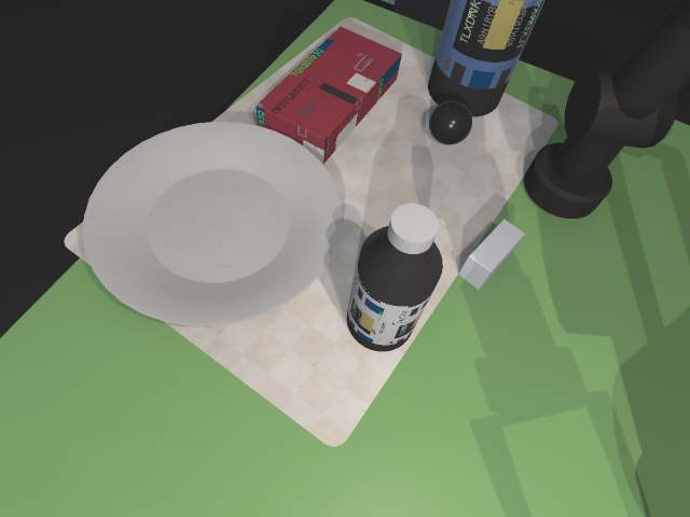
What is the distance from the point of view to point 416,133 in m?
0.550

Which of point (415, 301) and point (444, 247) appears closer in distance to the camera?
point (415, 301)

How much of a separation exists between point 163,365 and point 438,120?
0.355 meters

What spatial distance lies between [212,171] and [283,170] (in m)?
0.070

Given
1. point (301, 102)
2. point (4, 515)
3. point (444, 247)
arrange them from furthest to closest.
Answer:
1. point (301, 102)
2. point (444, 247)
3. point (4, 515)

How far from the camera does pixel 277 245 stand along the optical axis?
45.3cm

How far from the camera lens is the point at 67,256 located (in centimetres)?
140.7

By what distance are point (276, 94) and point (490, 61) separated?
0.223 m

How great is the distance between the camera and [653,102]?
1.255 feet

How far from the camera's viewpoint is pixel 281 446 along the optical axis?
1.202ft

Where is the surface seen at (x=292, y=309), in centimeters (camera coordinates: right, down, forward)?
(-4.5, 4.4, 42.5)

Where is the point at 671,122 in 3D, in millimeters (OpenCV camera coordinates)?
(267, -112, 405)

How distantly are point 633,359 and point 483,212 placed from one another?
0.187 metres

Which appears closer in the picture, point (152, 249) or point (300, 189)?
point (152, 249)

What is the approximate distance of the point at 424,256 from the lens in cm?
31.5

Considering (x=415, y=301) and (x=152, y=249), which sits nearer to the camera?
(x=415, y=301)

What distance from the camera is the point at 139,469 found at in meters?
0.350

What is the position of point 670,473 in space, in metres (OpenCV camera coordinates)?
(0.251, 0.166, 0.381)

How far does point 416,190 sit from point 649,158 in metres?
0.282

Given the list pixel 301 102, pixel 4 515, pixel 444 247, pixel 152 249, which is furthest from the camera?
pixel 301 102

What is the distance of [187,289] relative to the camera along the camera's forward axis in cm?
41.7

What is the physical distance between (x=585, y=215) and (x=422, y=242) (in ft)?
0.945

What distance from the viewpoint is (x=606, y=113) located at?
0.401 m
